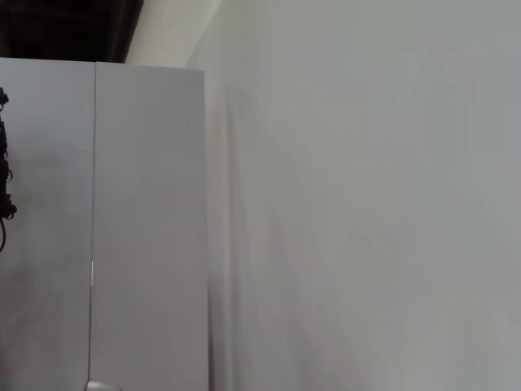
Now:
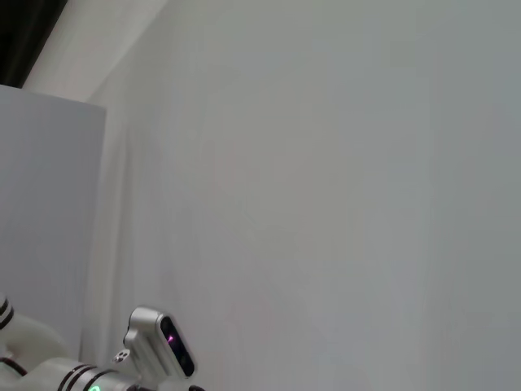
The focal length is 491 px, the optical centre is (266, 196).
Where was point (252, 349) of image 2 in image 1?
[367, 292]
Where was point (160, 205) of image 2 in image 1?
[264, 160]
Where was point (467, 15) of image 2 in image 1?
out of view
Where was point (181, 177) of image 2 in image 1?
[281, 131]
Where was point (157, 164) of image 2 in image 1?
[257, 120]
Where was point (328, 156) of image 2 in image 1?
[430, 93]
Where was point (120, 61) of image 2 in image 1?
[211, 21]
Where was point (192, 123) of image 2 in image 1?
[286, 75]
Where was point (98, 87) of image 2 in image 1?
[193, 50]
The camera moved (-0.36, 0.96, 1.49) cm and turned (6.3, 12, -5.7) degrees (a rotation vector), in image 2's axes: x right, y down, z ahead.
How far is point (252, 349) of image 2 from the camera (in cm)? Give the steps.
Same point in image 1: (367, 292)
Lens distortion: small
Corrected for the turn = (367, 292) rotated by (-6.3, -12, 5.7) degrees = (251, 352)
Disparity in y = 352 − 349 = 3 px, too small to triangulate
Estimated depth ≈ 87.7 cm
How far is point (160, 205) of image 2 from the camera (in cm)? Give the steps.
Same point in image 1: (264, 160)
Lens distortion: small
Corrected for the turn = (264, 160) rotated by (-6.3, -12, 5.7) degrees = (161, 209)
Disparity in y = 209 − 205 = 4 px, too small to triangulate
Estimated depth ≈ 131.2 cm
